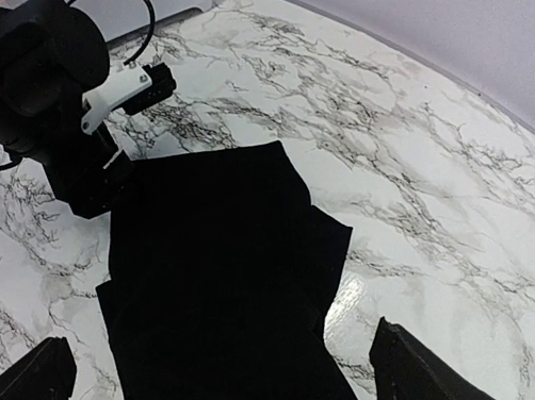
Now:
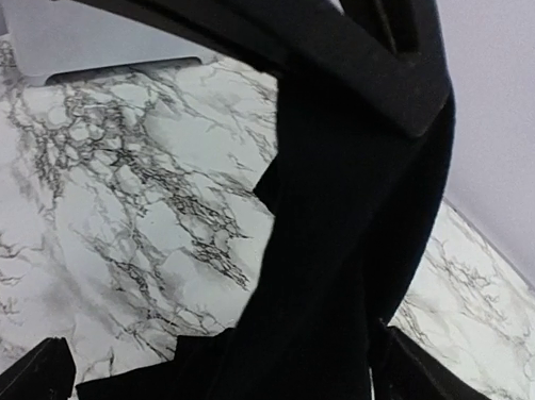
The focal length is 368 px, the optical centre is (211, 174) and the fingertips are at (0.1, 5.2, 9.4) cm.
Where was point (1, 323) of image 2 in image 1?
[46, 250]
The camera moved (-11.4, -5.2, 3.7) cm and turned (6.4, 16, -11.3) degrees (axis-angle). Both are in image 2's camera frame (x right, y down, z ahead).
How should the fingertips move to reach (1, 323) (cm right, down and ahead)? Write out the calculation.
In image 1: (46, 250)
Lens distortion: too large to triangulate
Estimated depth ≈ 25.8 cm
Right of the camera ≈ -17.7 cm
Down from the camera ≈ 12.6 cm
Offset = (right, down, depth) − fingertips = (-17.7, 12.6, 25.8) − (0.1, 5.2, 9.4) = (-17.8, 7.4, 16.4) cm
Between the fingers? no
